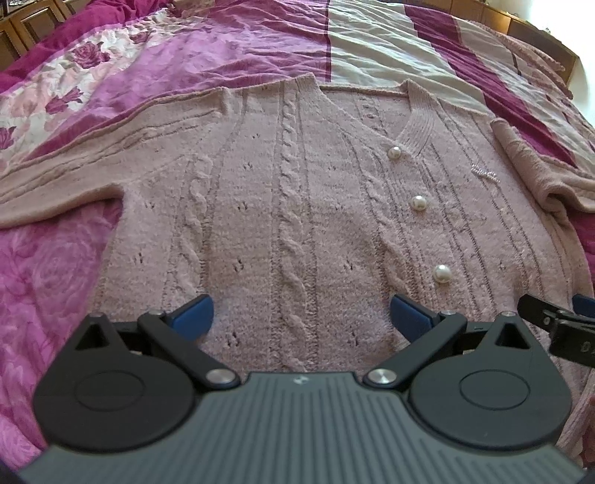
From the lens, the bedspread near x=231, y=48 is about 0.428 m away.
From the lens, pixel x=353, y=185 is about 0.216 m away.
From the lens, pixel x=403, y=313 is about 0.119 m away.
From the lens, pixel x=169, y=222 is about 0.179 m away.
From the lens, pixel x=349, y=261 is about 0.171 m away.
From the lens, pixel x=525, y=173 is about 0.230 m away.
